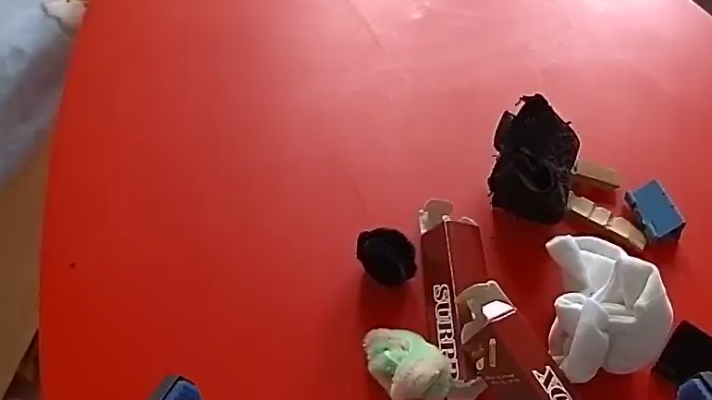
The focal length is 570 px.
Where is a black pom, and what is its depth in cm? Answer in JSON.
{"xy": [388, 256], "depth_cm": 23.0}
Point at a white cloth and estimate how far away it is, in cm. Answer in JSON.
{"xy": [615, 315], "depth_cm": 20.0}
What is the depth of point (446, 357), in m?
0.211
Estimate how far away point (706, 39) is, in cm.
42.0
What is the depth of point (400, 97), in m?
0.335
